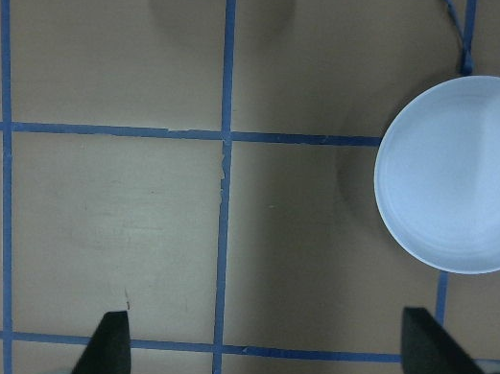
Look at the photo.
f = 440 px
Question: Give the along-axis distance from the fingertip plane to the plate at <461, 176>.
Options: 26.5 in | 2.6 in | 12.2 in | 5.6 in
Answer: 12.2 in

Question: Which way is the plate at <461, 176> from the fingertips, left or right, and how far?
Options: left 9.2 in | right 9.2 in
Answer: right 9.2 in

